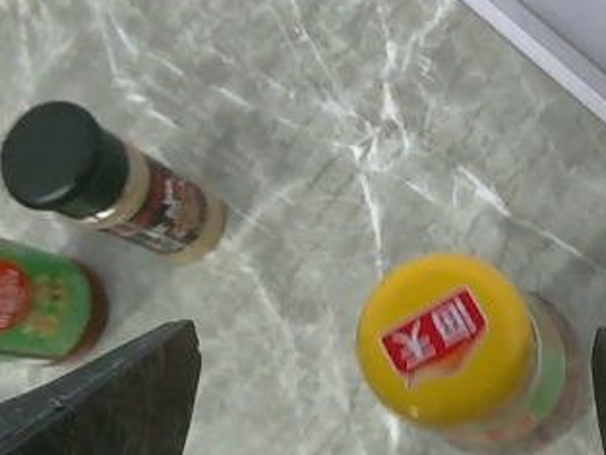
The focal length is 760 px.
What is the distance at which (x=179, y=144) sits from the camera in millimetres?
395

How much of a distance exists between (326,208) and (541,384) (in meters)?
0.206

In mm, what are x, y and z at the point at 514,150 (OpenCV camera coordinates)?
(95, -35, 335)

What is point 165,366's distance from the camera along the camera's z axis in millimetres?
137

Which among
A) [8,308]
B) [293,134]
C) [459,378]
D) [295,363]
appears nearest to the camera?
[459,378]

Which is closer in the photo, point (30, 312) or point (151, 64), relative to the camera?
point (30, 312)

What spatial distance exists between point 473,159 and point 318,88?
0.086 m

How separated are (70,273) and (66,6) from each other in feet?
0.533

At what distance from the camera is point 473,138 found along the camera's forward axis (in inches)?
13.51

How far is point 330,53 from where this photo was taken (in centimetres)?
37.9

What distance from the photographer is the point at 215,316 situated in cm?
36.5

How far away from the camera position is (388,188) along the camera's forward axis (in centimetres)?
35.1

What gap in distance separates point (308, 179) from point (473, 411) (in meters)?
0.237

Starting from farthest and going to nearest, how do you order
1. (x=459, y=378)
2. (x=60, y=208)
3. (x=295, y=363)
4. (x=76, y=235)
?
(x=76, y=235), (x=295, y=363), (x=60, y=208), (x=459, y=378)

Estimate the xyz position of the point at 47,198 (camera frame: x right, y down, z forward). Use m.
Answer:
(-0.088, -0.010, 0.283)

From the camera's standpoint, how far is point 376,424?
32.7cm

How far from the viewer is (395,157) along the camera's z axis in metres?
0.354

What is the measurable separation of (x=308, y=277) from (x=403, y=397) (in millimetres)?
216

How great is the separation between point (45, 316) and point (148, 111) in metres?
0.120

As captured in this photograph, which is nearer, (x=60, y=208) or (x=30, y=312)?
(x=60, y=208)

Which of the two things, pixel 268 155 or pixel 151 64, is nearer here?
pixel 268 155

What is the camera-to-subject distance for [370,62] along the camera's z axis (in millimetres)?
370

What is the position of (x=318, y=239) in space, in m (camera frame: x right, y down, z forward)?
(0.008, 0.005, 0.357)
